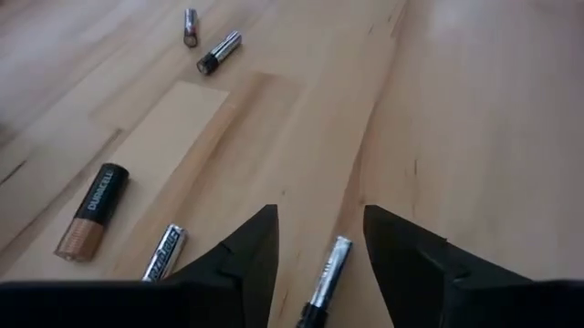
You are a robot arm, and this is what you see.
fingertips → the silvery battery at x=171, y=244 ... 7.2 centimetres
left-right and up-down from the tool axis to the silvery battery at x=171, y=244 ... left by 6.6 centimetres and down by 2.4 centimetres
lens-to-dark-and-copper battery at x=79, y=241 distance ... 13.3 centimetres
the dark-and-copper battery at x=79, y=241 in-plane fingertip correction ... left by 10.8 centimetres and down by 2.3 centimetres
